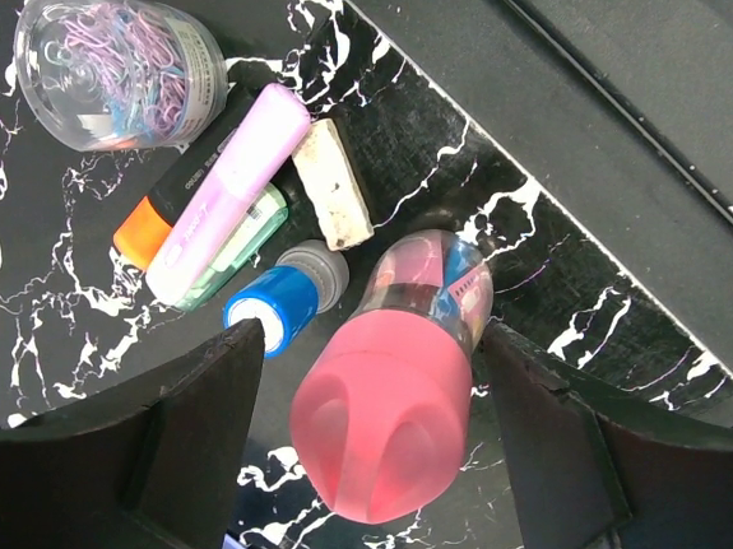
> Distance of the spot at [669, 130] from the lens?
Roughly 181 millimeters.
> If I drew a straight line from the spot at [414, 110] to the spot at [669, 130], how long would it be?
approx 98 millimeters
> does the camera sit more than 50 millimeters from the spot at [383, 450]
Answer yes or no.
Yes.
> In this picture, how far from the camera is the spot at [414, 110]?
Close to 205 millimeters.
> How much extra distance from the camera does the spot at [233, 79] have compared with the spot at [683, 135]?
It's 43 millimeters farther away.
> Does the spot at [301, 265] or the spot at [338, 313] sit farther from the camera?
The spot at [338, 313] lies farther out.
